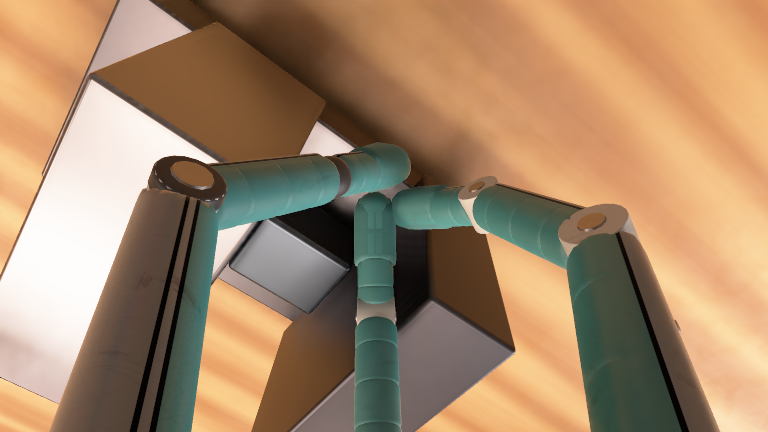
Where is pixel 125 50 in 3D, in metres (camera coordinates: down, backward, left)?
(-0.077, -0.225, 0.120)

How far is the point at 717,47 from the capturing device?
0.24 meters

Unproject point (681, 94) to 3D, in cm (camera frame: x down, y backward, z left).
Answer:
(-6.3, -25.2, -15.5)

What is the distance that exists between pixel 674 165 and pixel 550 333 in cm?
13.6

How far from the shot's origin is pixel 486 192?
0.454ft

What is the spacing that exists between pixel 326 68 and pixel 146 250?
19.7 centimetres

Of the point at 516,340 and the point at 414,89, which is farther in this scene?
the point at 516,340

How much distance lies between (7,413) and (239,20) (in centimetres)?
39.4

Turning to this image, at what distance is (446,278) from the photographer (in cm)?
17.7

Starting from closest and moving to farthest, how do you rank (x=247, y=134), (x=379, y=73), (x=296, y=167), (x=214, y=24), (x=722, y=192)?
(x=296, y=167) < (x=247, y=134) < (x=214, y=24) < (x=379, y=73) < (x=722, y=192)

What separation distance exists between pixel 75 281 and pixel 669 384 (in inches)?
6.90

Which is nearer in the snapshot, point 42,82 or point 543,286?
point 42,82

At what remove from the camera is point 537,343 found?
1.117 ft

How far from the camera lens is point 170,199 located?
0.09m

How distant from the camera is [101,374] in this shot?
58 mm

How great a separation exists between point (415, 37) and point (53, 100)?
8.00 inches

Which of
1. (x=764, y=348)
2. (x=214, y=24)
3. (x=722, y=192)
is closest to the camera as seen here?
(x=214, y=24)

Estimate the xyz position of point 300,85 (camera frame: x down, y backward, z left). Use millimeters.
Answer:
(-60, -224, 39)

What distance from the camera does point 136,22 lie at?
0.22 meters

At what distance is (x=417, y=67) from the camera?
25.2 centimetres

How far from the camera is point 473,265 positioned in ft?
0.66

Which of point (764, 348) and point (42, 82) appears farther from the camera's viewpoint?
point (764, 348)

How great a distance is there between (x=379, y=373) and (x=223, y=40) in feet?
0.49
